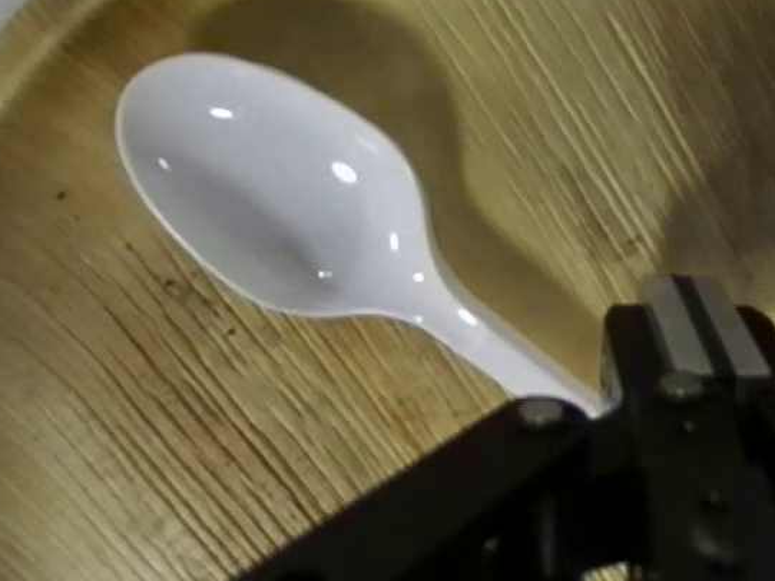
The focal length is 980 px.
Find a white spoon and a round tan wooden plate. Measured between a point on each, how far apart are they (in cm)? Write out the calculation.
White spoon: pixel (271, 178), depth ~ 17.0 cm
Round tan wooden plate: pixel (749, 45), depth ~ 17.4 cm
Offset in the image plane ~ 8.8 cm
Depth offset = 17.4 - 17.0 = 0.4 cm
Distance = sqrt(offset in the image plane**2 + depth offset**2) = sqrt(8.8**2 + 0.4**2) = 8.8 cm
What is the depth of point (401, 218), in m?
0.170
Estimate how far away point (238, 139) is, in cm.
16.8
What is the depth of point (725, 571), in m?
0.086
